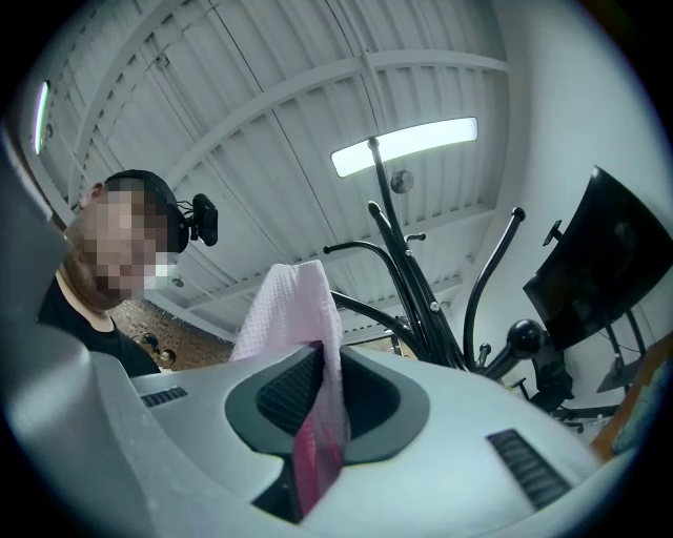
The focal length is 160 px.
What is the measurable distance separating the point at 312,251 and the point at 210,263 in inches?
61.92

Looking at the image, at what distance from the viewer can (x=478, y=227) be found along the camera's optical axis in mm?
1873

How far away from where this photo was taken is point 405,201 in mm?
1605

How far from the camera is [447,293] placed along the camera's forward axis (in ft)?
10.383

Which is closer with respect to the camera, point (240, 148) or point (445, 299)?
point (240, 148)

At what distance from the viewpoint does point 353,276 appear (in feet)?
8.248

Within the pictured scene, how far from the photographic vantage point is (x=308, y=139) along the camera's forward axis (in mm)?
1104

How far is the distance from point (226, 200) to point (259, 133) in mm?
760

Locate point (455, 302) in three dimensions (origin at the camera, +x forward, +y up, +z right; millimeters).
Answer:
(3129, -857, 2868)

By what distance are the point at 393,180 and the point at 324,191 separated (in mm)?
683

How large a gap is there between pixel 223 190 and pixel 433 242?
2735mm

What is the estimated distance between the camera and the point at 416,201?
1608 millimetres

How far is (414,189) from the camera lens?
1.503 meters

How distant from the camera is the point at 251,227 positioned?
1699 mm

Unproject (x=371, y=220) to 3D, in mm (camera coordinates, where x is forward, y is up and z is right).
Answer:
(1771, 532, 440)

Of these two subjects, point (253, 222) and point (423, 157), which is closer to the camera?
point (423, 157)

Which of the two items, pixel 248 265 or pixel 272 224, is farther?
pixel 248 265
